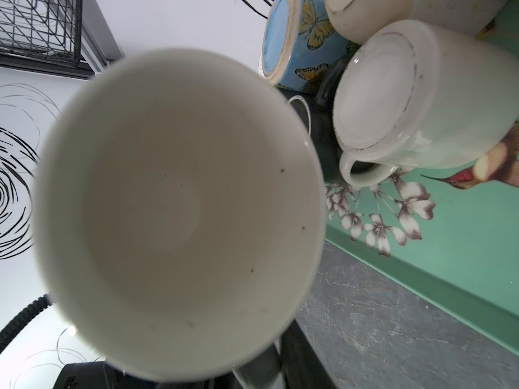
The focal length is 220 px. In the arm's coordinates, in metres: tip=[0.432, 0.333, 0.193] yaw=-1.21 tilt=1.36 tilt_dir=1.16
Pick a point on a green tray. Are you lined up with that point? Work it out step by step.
Green tray: at (488, 263)
Where the gripper would land, going straight down: (512, 311)
Error right in the picture ≈ -0.005 m
Error up in the picture ≈ 0.027 m
Picture right, in the arm's axes = (cos(yaw), sin(yaw)) = (cos(-1.21), sin(-1.21)) = (0.353, -0.936)
Picture up, in the arm's axes = (-sin(yaw), cos(yaw)) = (0.936, 0.353)
Move = error right * picture right + error up * picture up = -0.005 * (0.353, -0.936) + 0.027 * (0.936, 0.353) = (0.024, 0.014) m
New position = tip + move = (0.432, 0.333) + (0.024, 0.014) = (0.456, 0.347) m
Length of the move = sqrt(0.024^2 + 0.014^2) = 0.028 m
Lined up (within 0.02 m)? 0.028 >= 0.02, so no
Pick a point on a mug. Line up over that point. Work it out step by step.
Mug: at (430, 95)
Where the gripper would land, going straight down: (512, 311)
Error right in the picture ≈ 0.033 m (measured parallel to the ground, though from here the point appears left of the landing spot)
Error up in the picture ≈ 0.106 m
Picture right, in the arm's axes = (cos(yaw), sin(yaw)) = (cos(-1.21), sin(-1.21)) = (0.353, -0.936)
Picture up, in the arm's axes = (-sin(yaw), cos(yaw)) = (0.936, 0.353)
Move = error right * picture right + error up * picture up = 0.033 * (0.353, -0.936) + 0.106 * (0.936, 0.353) = (0.111, 0.007) m
New position = tip + move = (0.432, 0.333) + (0.111, 0.007) = (0.543, 0.340) m
Length of the move = sqrt(0.111^2 + 0.007^2) = 0.111 m
Lined up already (within 0.02 m)? 0.111 >= 0.02, so no
